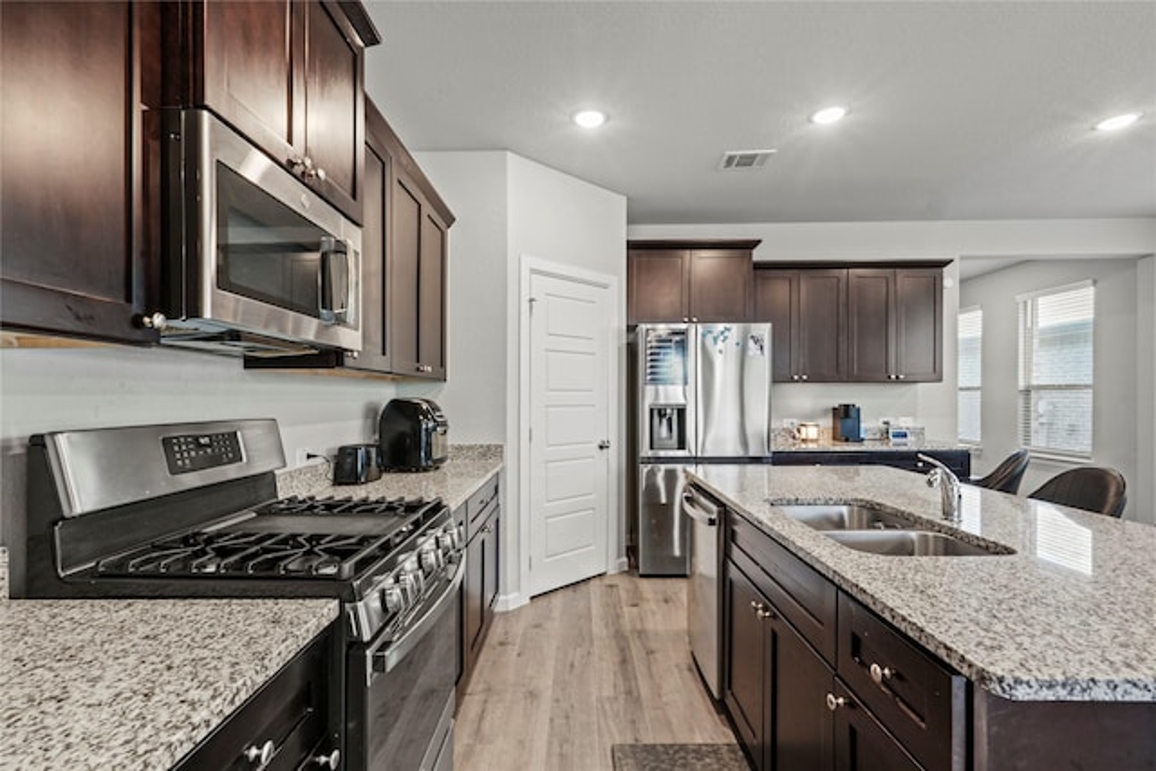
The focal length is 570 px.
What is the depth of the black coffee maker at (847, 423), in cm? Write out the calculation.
Endpoints: (847, 403), (847, 442)
Real span: about 33.0 cm
Apparent span = 442 - 403 = 39 px
Depth = focal length * real span / apparent span = 570 * 33.0 / 39 = 482.3 cm
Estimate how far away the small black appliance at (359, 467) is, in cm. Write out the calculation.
Endpoints: (332, 464), (381, 464)
Real span: about 20.5 cm
Apparent span = 381 - 332 = 49 px
Depth = focal length * real span / apparent span = 570 * 20.5 / 49 = 238.5 cm
